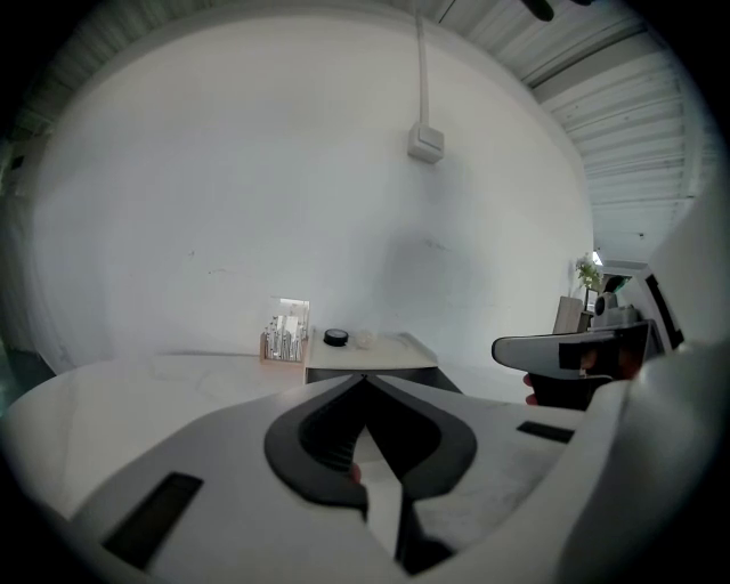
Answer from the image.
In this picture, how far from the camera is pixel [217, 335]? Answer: 323 mm.
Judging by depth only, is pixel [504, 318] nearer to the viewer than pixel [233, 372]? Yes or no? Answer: No.
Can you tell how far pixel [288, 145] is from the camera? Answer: 301 mm.
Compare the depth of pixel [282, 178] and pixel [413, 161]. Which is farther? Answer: Pixel [413, 161].
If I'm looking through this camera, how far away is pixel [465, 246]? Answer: 429 mm.
